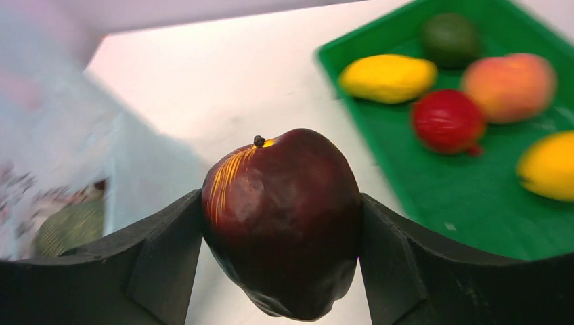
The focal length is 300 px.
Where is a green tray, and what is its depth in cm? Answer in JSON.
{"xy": [433, 203], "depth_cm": 34.5}
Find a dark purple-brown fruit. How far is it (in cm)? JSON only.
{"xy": [285, 217], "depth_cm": 10.6}
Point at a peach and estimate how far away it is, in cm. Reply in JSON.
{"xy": [509, 87], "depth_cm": 30.7}
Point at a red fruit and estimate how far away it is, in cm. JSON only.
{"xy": [447, 122], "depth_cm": 31.4}
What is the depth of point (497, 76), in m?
0.314
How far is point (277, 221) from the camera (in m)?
0.106
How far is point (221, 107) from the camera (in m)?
0.526
